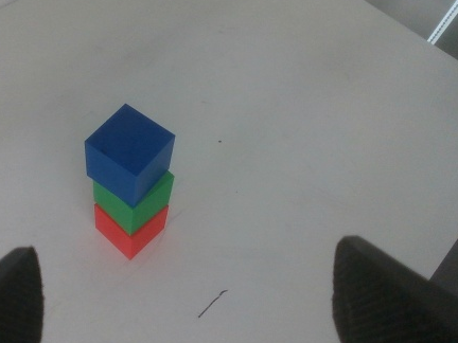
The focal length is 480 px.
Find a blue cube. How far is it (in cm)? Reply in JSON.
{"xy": [128, 146], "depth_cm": 35.8}
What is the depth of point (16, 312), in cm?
10.1
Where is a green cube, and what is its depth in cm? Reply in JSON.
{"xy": [130, 216], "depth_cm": 40.3}
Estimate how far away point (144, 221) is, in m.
0.434
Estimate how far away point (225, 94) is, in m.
0.619
